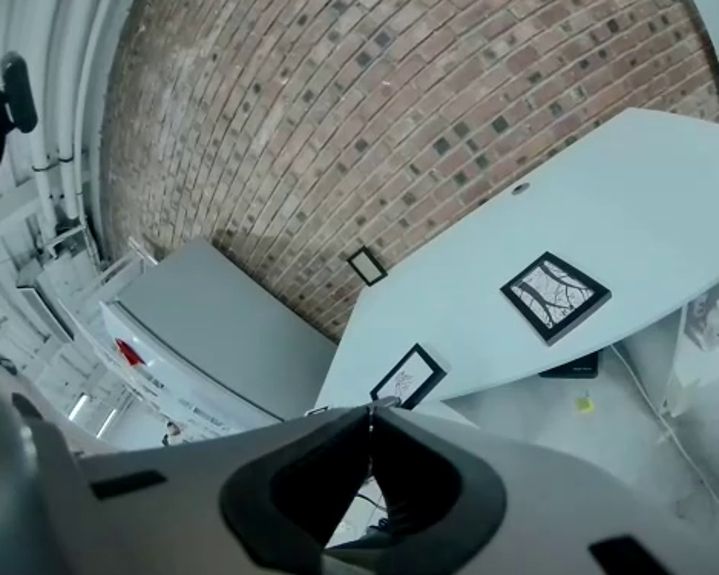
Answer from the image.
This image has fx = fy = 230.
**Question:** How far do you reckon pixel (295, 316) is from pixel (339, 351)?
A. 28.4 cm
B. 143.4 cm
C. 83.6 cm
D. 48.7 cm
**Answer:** D

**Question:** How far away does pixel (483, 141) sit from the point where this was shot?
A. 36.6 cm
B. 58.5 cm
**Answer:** B

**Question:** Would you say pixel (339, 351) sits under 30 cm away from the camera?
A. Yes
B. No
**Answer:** B

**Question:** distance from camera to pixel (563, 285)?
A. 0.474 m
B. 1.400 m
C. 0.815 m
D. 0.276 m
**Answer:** D

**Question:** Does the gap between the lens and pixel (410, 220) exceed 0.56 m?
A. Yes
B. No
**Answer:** A

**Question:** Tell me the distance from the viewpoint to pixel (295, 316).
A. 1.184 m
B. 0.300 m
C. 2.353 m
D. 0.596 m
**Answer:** A

